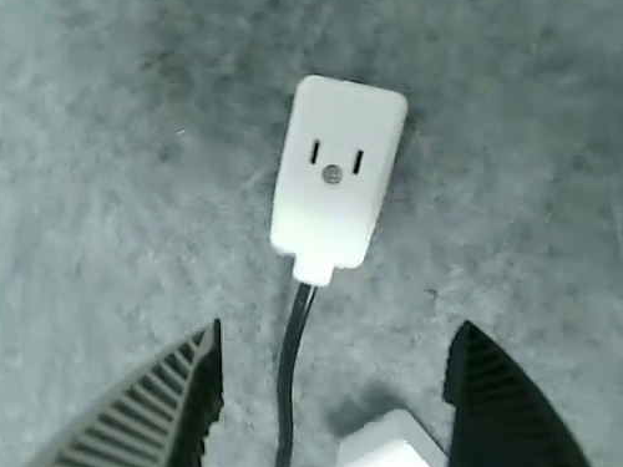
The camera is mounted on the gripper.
From the camera, how far is the white outlet socket at column 334, row 173? Measure in meters. Answer in a sentence. -> The camera is 0.157 m from the white outlet socket at column 334, row 173.
Say the depth of pixel column 403, row 440. Measure in meters. Tell me briefly. -> Estimated at 0.188 m.
Tell me the distance from the viewpoint to pixel column 150, row 79. Measure in meters. Answer in a sentence. -> The depth is 0.187 m.
How far off is pixel column 65, row 419 from whoever took this picture? Measure in meters. Tell me briefly. -> 0.235 m, roughly.
Find the distance between pixel column 175, row 100 and the camera. Measure in meters. Tell me briefly. -> About 0.186 m from the camera.
